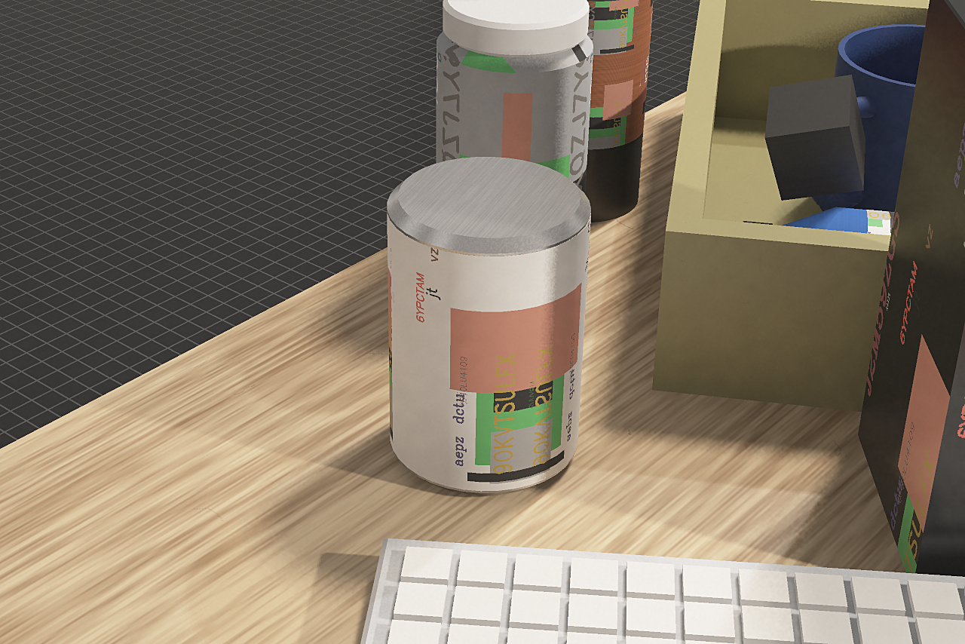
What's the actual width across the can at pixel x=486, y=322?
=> My estimate is 2.8 in.
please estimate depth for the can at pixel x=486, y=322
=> The camera is 22.5 in from the can at pixel x=486, y=322.
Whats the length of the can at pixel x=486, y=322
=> It's about 5.0 in long.
